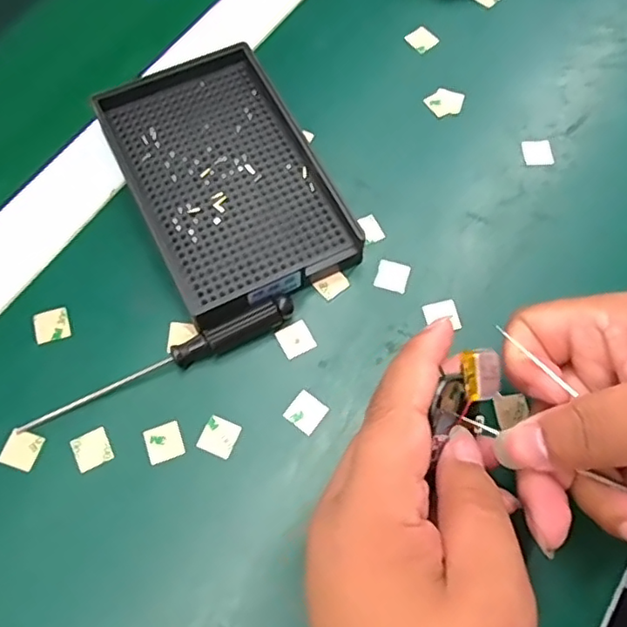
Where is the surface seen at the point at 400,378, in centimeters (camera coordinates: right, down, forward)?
(3.0, 2.2, 20.5)

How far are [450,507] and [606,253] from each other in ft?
0.580

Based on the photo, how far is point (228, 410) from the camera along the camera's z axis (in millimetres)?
272

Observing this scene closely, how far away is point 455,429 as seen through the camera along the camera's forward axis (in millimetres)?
230

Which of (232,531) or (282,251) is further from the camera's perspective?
(282,251)

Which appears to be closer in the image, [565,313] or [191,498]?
[565,313]

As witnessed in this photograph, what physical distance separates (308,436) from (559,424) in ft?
0.353

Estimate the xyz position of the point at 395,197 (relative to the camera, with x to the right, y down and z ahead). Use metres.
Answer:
(0.044, -0.062, 0.315)

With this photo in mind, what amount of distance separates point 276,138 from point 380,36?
105 mm

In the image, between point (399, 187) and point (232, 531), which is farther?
point (399, 187)

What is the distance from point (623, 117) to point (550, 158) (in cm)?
5.9

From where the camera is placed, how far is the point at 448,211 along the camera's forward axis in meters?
0.314

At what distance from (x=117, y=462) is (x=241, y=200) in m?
0.137

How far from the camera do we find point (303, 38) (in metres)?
0.360

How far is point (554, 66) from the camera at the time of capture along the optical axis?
35.7 cm

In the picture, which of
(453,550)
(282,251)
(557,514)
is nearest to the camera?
(453,550)

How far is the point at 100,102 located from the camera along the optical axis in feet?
1.006

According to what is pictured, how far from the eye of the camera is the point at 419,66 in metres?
0.352

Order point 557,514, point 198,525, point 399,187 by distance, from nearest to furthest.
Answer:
point 557,514 → point 198,525 → point 399,187

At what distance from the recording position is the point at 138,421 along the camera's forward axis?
269 millimetres

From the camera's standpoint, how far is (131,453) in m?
0.264

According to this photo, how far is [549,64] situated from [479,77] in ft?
0.153

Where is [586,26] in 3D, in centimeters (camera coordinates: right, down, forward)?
(16.9, -17.8, 36.9)
